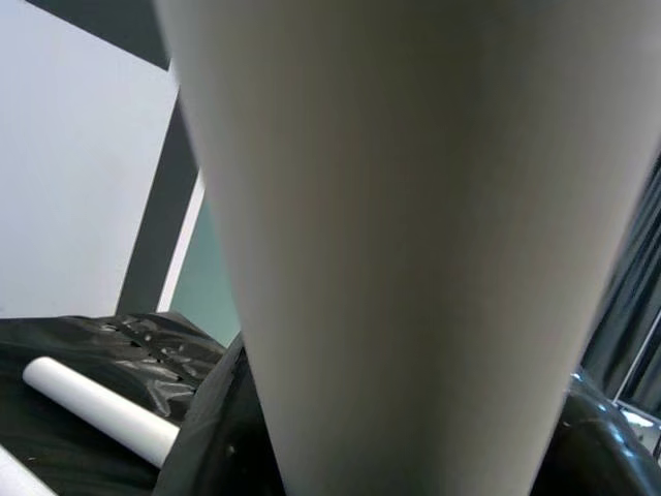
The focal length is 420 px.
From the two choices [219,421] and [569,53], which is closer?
[569,53]

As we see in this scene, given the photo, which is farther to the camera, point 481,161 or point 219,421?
point 219,421

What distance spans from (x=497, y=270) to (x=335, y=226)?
18 mm

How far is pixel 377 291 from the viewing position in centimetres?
4.7

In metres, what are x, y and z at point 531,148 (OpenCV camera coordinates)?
(0.019, -0.010, 0.041)

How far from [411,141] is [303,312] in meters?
0.024

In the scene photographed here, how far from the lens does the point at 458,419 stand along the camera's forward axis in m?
0.053

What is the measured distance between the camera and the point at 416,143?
0.134ft

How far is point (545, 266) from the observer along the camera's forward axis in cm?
4.7

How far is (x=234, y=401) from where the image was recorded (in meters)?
0.064

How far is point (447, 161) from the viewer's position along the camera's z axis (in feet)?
0.135

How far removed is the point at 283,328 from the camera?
0.180ft

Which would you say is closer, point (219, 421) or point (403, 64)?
point (403, 64)

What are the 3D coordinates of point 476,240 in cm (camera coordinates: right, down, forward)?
(1.5, -0.1, 4.4)

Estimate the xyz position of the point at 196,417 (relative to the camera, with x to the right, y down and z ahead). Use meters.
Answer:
(-0.021, 0.026, 0.065)

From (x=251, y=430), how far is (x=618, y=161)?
0.058m

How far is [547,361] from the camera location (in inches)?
2.12

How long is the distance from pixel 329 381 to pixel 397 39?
0.040 m

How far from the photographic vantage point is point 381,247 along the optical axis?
0.147 ft

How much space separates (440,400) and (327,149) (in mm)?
33

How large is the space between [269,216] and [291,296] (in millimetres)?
10
